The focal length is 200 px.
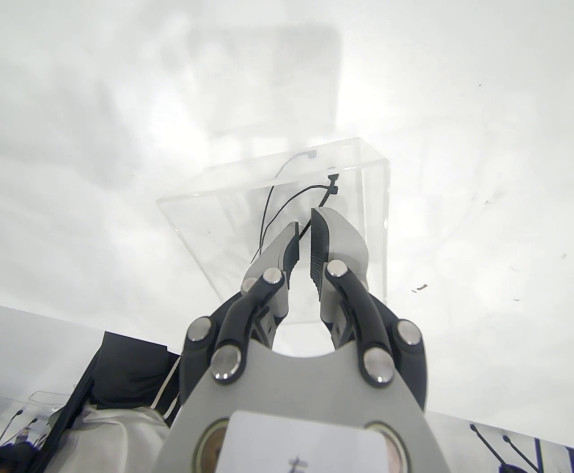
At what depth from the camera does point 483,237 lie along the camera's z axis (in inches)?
5.28

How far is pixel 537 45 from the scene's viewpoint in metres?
0.08

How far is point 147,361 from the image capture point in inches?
25.58

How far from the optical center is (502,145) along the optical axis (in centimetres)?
10.5

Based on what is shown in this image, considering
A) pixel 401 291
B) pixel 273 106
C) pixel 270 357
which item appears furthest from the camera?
pixel 401 291

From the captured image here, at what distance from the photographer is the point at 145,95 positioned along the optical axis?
0.333 feet

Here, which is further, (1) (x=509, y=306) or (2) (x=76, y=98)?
(1) (x=509, y=306)

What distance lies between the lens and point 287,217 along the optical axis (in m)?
0.13

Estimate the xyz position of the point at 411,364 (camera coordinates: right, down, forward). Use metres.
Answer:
(0.033, 0.044, 0.062)

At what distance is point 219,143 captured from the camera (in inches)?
4.38

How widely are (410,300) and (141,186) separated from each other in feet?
0.72

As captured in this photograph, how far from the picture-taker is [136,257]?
0.535ft

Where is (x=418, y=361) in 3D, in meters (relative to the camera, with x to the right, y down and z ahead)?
(0.036, 0.044, 0.062)

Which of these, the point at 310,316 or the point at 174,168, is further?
the point at 310,316

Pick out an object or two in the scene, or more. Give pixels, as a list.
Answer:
- clear box (210,224)

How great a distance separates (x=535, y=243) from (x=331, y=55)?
175 mm

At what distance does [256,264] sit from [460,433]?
330.2 centimetres

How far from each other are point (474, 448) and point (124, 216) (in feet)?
12.65
